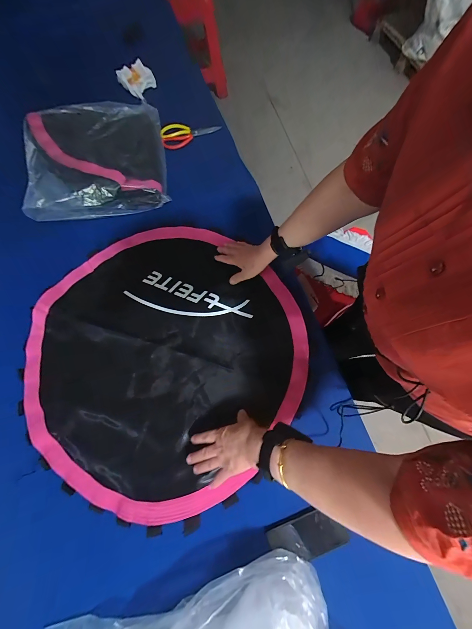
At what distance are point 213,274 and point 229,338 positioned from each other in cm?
18.7

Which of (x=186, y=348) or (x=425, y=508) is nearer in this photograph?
(x=425, y=508)

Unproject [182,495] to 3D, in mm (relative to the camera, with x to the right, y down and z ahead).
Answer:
(-112, 377, 504)

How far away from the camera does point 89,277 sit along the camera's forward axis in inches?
26.80

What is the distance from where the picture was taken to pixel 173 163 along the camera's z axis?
33.40 inches

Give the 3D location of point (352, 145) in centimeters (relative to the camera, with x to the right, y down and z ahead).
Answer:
(103.3, -150.0, 214.3)

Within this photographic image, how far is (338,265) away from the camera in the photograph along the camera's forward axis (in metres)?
0.97

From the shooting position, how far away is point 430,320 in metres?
0.20

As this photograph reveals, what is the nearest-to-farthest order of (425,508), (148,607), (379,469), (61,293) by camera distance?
(425,508), (379,469), (148,607), (61,293)

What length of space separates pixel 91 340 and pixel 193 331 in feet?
0.86

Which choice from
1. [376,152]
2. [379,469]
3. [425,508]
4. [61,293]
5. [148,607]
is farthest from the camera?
[61,293]

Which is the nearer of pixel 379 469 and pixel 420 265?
pixel 420 265

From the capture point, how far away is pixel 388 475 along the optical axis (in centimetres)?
26.3

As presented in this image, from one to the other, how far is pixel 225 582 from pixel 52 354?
0.61 metres

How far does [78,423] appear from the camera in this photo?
58.6 centimetres

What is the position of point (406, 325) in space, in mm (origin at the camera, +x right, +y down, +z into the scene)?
(161, 10, 228)

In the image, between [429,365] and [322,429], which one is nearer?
[429,365]

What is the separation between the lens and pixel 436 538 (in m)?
0.20

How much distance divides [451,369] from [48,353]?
0.77 m

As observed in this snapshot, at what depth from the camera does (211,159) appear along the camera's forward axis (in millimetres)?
902

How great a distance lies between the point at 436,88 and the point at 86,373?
2.517 ft

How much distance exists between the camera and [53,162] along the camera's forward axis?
680 millimetres

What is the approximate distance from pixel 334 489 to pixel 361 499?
0.093 feet
